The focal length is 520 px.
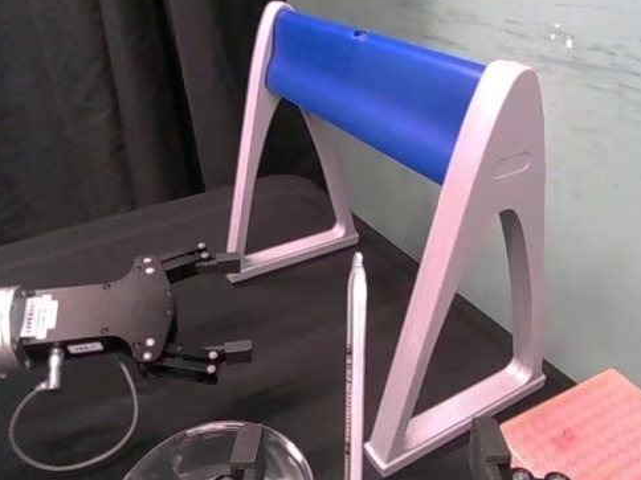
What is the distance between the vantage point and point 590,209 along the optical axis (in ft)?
2.231

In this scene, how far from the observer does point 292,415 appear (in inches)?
16.55

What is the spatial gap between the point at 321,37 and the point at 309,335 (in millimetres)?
267

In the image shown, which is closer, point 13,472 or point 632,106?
point 13,472

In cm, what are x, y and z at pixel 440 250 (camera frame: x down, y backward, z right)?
(0.6, -29.9, 6.9)

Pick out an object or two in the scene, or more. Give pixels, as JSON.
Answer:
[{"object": "long thin glass thermometer", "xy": [355, 368]}]

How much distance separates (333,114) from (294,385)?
0.229m

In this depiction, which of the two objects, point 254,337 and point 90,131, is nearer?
point 254,337

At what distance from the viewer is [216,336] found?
509 mm

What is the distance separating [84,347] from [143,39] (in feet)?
2.481

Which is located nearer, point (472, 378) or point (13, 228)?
point (472, 378)

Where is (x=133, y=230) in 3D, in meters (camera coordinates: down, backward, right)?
(-0.012, -0.690, -0.245)

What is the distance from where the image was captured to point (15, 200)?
1.183 metres

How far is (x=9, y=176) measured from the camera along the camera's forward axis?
1.158 metres

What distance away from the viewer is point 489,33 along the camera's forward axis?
2.476ft

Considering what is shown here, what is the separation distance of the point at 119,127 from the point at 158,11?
0.246 metres

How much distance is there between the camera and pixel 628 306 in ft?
2.192

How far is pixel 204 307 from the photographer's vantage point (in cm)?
55.0
